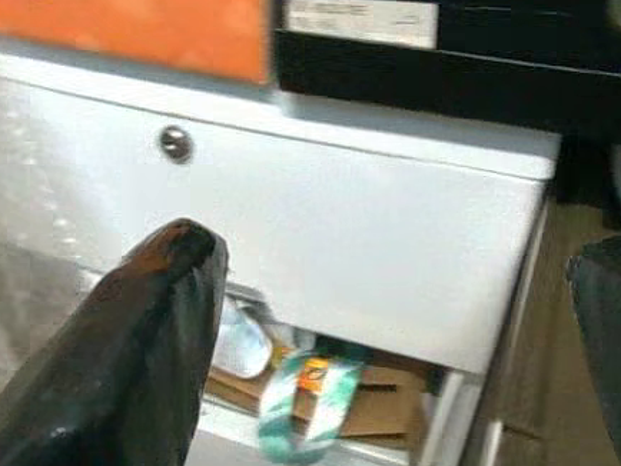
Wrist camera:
the teal ribbon @ (301, 406)/the black box @ (494, 6) closer to camera ... The black box.
camera-nearest of point (385, 360) and point (163, 105) ... Point (163, 105).
depth at point (367, 348) ... 42.8 cm.
